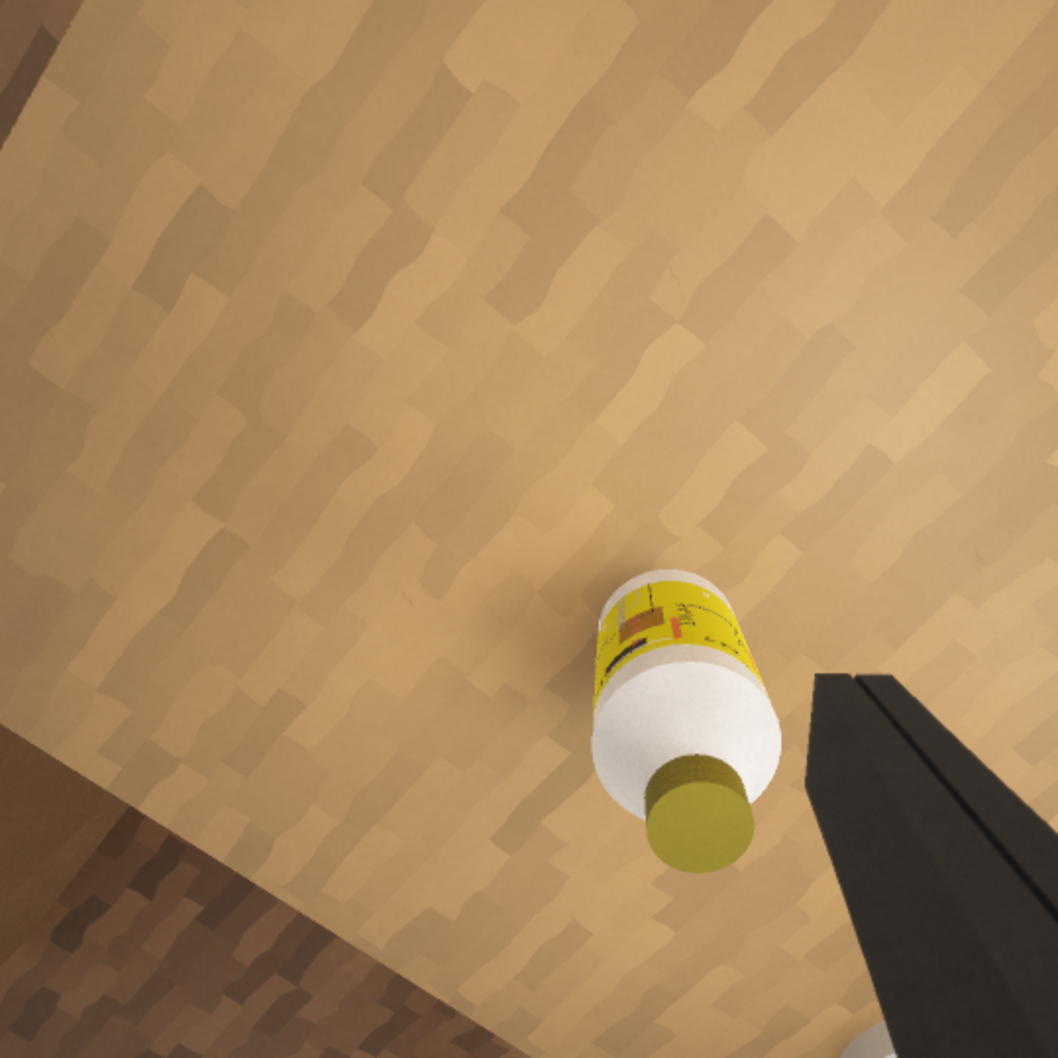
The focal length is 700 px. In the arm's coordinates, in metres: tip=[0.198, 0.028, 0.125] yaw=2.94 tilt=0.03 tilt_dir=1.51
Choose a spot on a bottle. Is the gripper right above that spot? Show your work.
Bottle: at (682, 719)
Spot straight below the gripper: (691, 461)
Gap right in the image ≈ -0.011 m
Gap up in the image ≈ -0.059 m
Image right, in the arm's axes = (cos(yaw), sin(yaw)) = (cos(2.94), sin(2.94)) = (-0.980, 0.200)
Image up, in the arm's axes = (-sin(yaw), cos(yaw)) = (-0.200, -0.980)
Move = gap right * image right + gap up * image up = -0.011 * (-0.980, 0.200) + (-0.059) * (-0.200, -0.980) = (0.023, 0.056) m
Target = tip + move = (0.198, 0.028) + (0.023, 0.056) = (0.221, 0.084) m
Distance to move = sqrt(0.023^2 + 0.056^2) = 0.061 m
Lined up (within 0.02 m)? 0.061 >= 0.02, so no
